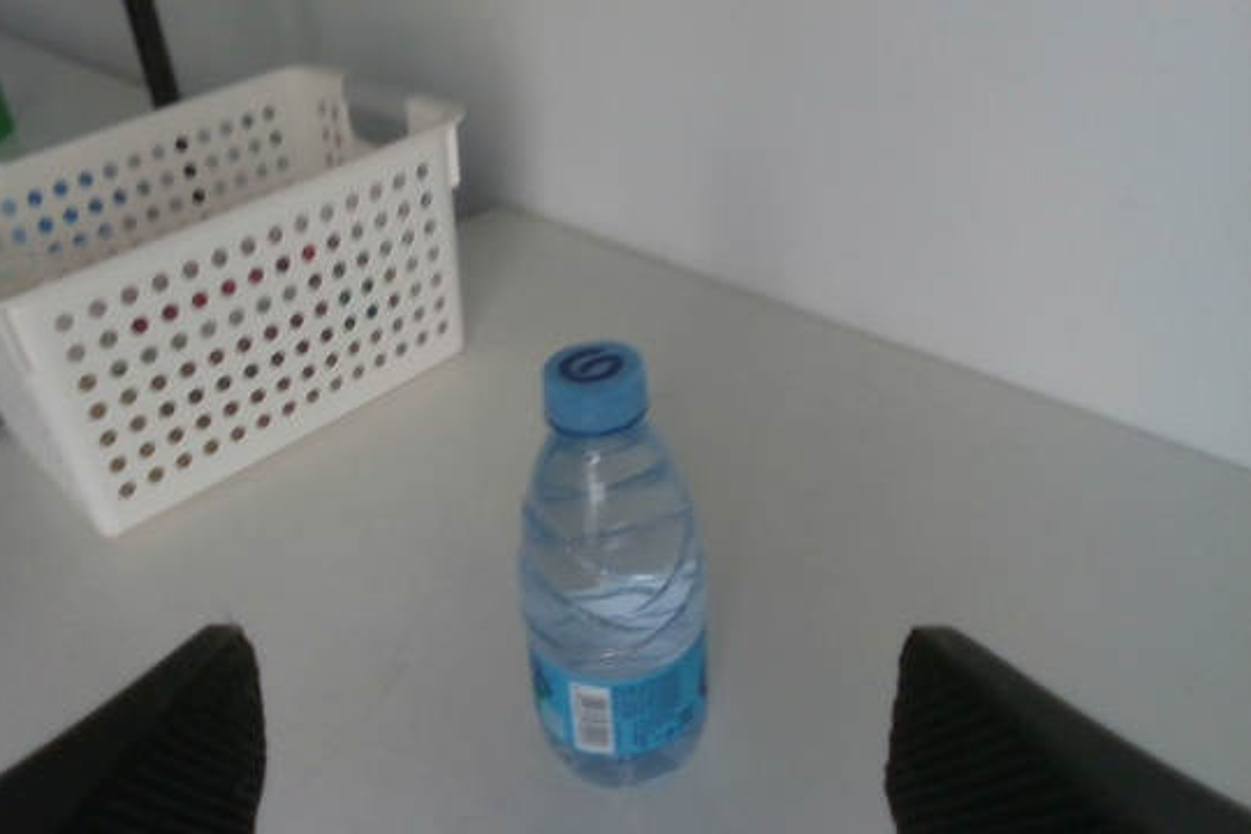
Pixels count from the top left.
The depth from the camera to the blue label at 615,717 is 37 centimetres.
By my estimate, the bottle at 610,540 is 34 centimetres from the camera.
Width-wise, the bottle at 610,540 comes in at 6 centimetres.
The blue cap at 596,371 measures 3 centimetres across.
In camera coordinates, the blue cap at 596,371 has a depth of 33 centimetres.
